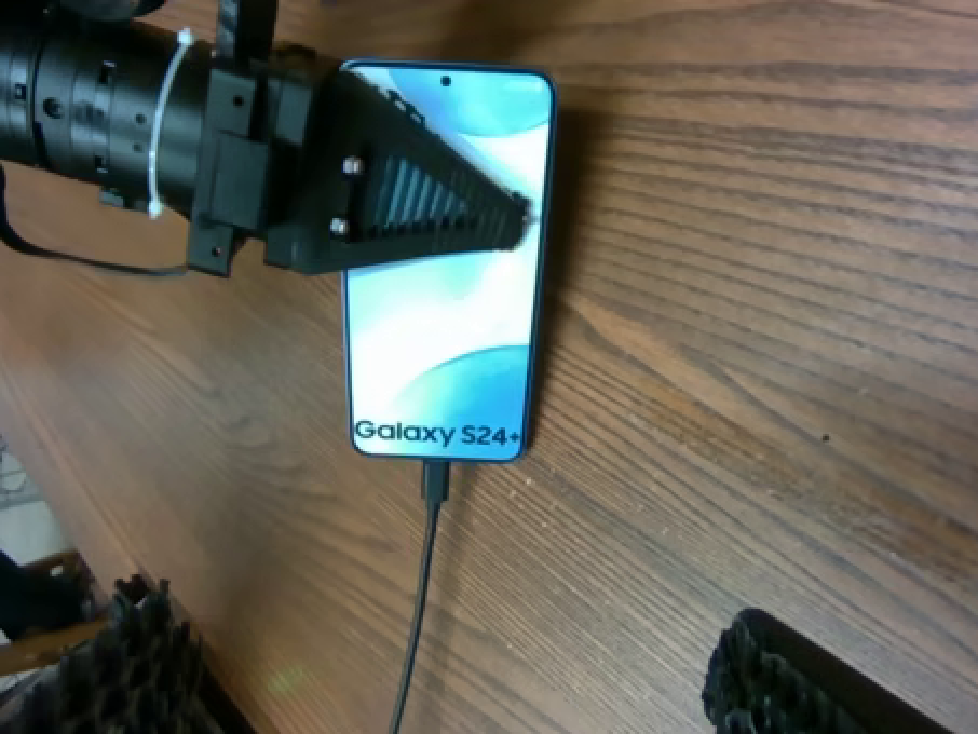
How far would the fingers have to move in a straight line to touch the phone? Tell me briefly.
About 7.4in from the phone.
